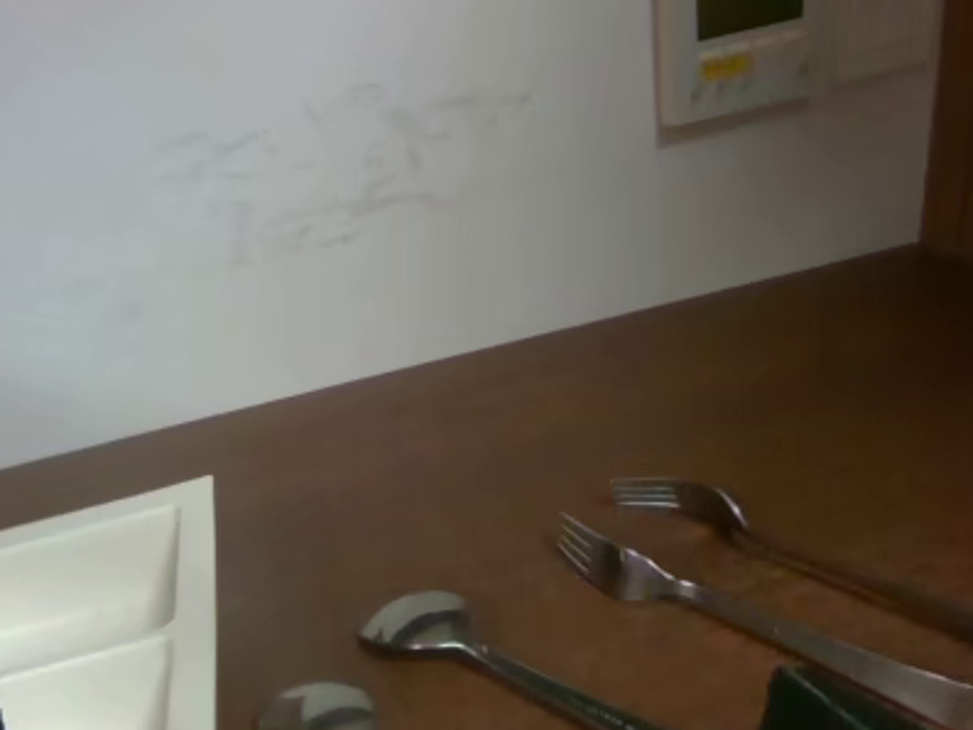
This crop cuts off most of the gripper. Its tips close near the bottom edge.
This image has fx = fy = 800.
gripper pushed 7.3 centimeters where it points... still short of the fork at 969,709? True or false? true
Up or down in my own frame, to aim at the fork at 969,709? Down.
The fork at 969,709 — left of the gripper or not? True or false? false
